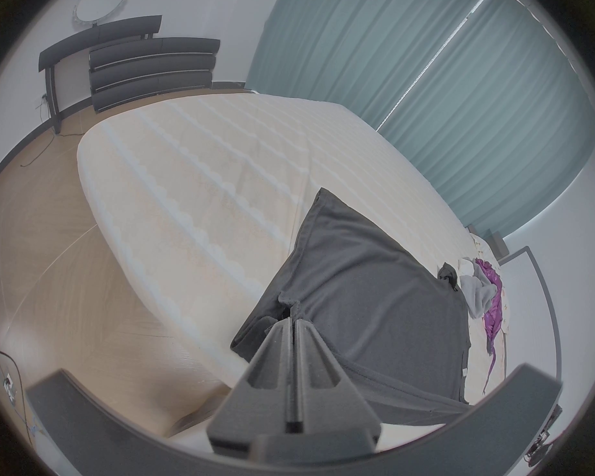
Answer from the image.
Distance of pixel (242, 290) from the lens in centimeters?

around 17.0 cm

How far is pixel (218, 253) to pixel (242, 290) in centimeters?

around 5.0 cm

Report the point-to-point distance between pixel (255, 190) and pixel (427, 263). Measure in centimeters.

around 44.6 cm

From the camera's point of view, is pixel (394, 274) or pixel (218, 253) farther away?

pixel (394, 274)

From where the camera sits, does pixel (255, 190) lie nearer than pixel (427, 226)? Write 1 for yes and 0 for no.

1

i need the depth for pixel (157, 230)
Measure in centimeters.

around 15.6 cm

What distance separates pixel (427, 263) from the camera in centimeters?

around 37.0 cm

